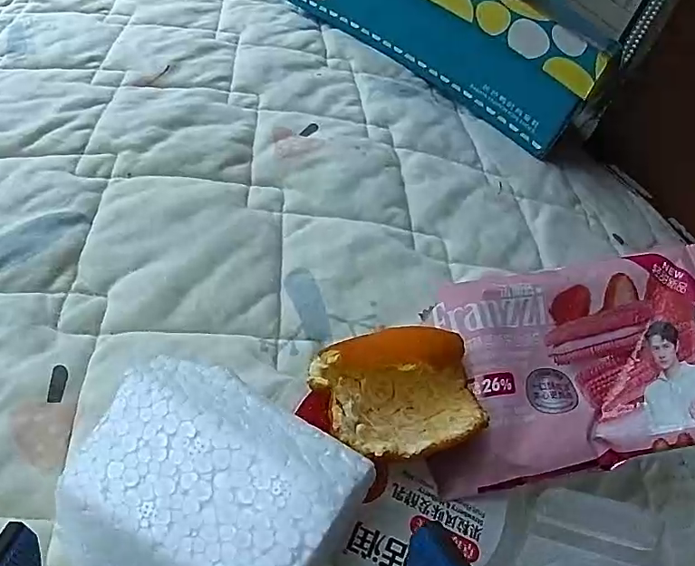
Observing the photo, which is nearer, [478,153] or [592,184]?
[478,153]

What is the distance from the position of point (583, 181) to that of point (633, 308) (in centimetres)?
21.0

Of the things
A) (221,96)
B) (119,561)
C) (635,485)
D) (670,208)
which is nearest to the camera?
(119,561)

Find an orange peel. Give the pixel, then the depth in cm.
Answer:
(394, 392), 14.3 cm

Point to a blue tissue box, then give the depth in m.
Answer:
(448, 24), 0.325 m

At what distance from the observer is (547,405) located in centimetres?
16.4

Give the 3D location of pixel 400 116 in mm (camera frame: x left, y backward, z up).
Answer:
(-34, -315, 97)

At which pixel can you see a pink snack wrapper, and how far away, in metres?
(598,369), 0.171 metres

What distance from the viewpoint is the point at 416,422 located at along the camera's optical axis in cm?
13.8

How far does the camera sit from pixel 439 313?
0.574ft

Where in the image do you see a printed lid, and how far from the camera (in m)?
(381, 538), 0.137 m

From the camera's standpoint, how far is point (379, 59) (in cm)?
36.1

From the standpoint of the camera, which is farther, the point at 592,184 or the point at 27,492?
the point at 592,184

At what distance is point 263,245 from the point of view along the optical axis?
0.213 metres

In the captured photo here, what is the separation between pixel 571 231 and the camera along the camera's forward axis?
12.11 inches

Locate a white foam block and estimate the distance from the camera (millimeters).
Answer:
(208, 501), 109 millimeters

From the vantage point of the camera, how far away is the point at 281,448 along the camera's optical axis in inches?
4.63

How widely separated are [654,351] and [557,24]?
8.39 inches

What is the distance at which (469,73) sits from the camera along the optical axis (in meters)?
0.339

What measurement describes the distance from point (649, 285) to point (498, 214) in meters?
0.117

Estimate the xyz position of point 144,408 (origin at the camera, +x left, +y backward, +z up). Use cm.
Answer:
(4.7, -12.1, -2.9)

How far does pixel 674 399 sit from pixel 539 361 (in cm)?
4.9
